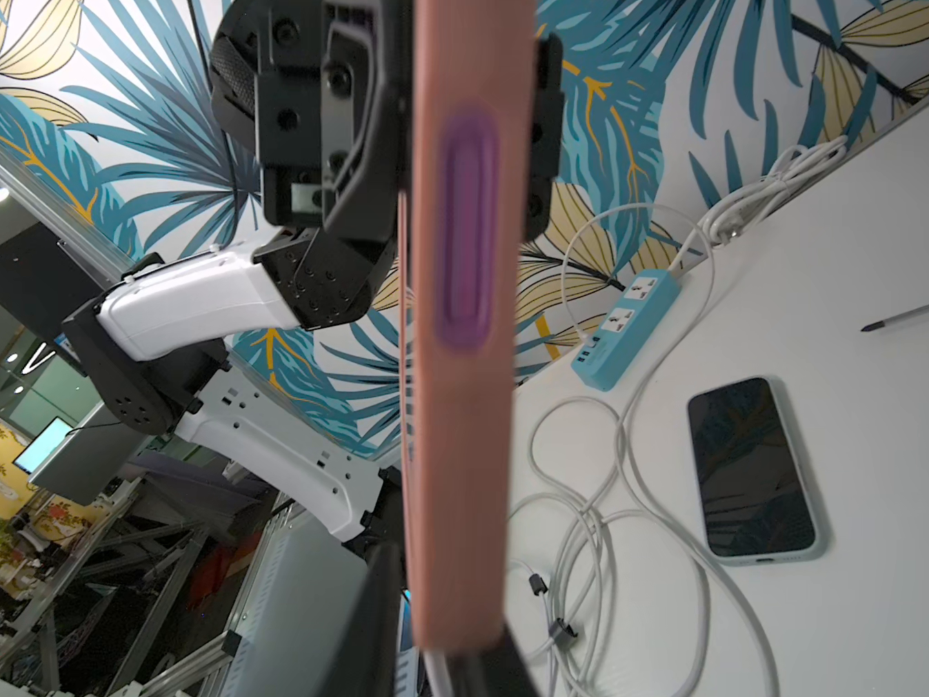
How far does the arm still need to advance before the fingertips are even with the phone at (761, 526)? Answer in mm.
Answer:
175
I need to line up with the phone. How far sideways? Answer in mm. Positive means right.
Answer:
246
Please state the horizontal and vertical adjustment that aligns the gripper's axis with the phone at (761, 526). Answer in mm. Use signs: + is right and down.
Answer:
246, 200
